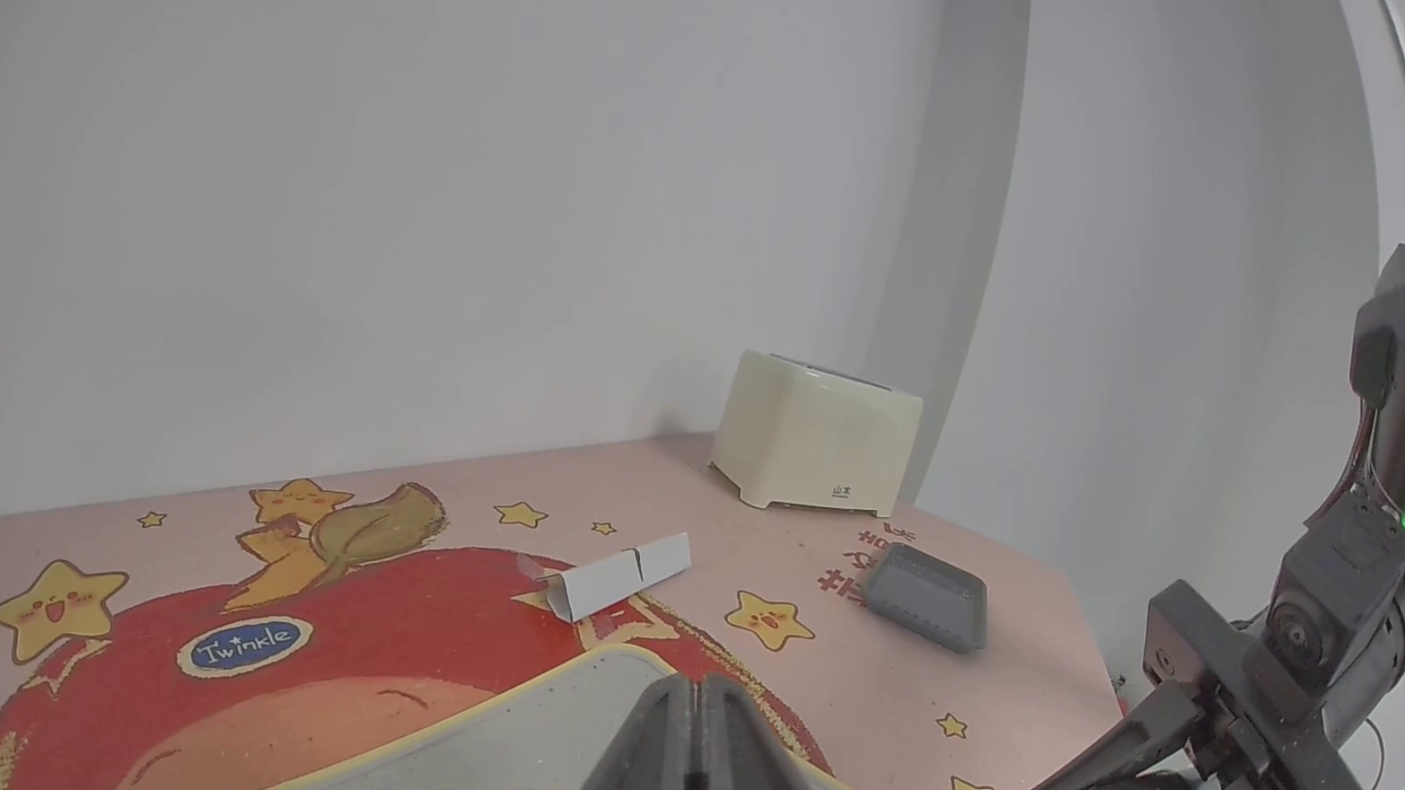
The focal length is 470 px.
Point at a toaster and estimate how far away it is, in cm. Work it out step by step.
Location: (816, 430)
Endpoints: (796, 506), (833, 373)
Apparent size = √((833 − 796)² + (506 − 373)²) = 138 px
Actual size ≈ 15.0 cm
Depth = focal length × actual size ÷ apparent size = 470 × 15.0 ÷ 138 = 51.1 cm
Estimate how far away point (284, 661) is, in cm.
15.6
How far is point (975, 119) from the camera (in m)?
0.73
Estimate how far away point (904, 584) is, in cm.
37.9
